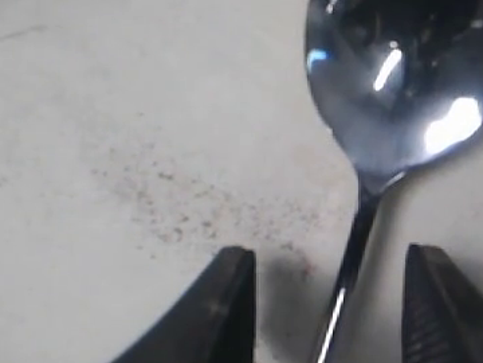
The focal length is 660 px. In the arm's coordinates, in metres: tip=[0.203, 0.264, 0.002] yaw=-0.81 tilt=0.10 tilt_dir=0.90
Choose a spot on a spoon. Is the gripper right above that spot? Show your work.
Spoon: at (424, 0)
Spot straight below the gripper: (331, 272)
Gap right in the image ≈ 0.014 m
Gap up in the image ≈ 0.053 m
Image right, in the arm's axes = (cos(yaw), sin(yaw)) = (cos(-0.81), sin(-0.81)) = (0.689, -0.724)
Image up, in the arm's axes = (-sin(yaw), cos(yaw)) = (0.724, 0.689)
Move = gap right × image right + gap up × image up = 0.014 × (0.689, -0.724) + 0.053 × (0.724, 0.689) = (0.048, 0.026) m
Goal = tip + move = (0.203, 0.264) + (0.048, 0.026) = (0.251, 0.290) m
Distance to move = √(0.048² + 0.026²) = 0.055 m
Lined up (within 0.02 m)? 0.055 ≥ 0.02, so no
